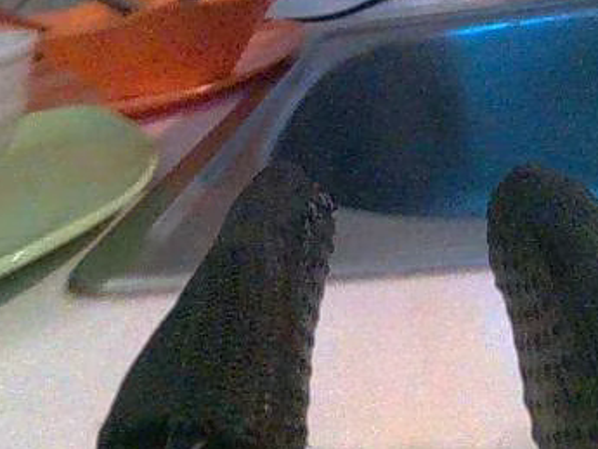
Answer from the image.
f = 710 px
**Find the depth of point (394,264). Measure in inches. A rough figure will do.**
8 in.

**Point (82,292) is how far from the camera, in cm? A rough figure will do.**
22 cm.

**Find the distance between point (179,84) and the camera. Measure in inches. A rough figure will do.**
16 in.

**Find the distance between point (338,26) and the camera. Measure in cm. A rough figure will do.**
57 cm.

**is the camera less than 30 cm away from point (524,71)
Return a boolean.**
False

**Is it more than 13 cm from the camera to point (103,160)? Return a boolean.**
True

